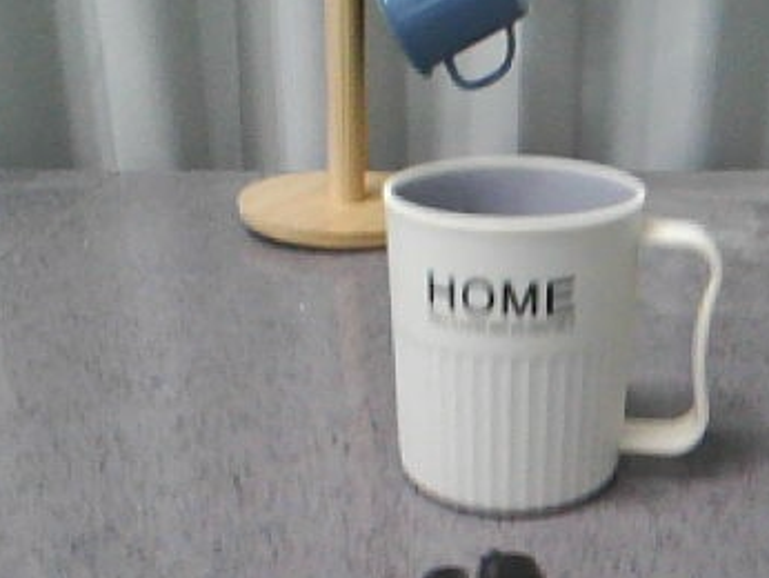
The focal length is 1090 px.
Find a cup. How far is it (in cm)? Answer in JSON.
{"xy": [512, 250], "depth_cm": 31.2}
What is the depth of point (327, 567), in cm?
32.2
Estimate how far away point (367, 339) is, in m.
0.484
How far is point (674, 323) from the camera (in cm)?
50.3
